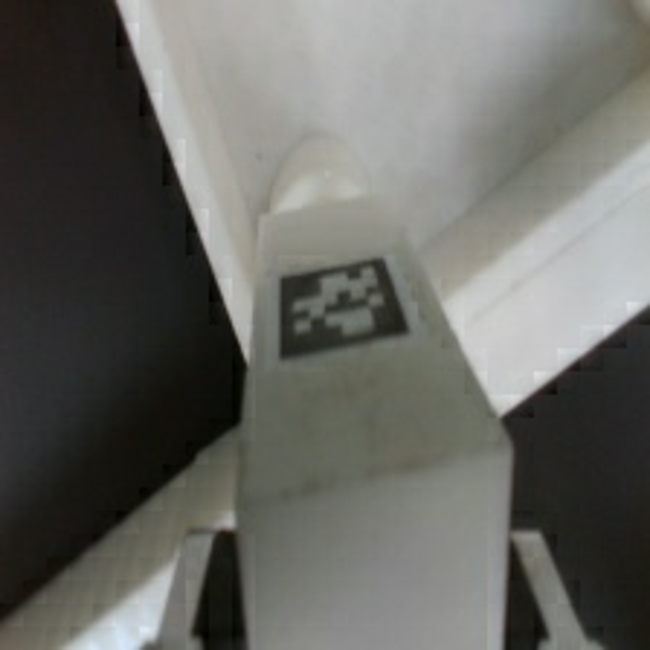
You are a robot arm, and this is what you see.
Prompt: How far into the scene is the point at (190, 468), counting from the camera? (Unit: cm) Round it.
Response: 17cm

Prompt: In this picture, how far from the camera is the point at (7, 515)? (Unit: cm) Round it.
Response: 17cm

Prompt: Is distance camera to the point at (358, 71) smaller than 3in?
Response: no

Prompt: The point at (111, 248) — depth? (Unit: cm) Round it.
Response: 15cm

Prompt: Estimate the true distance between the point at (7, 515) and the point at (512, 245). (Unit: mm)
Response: 179mm

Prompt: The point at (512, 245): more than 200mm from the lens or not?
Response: no

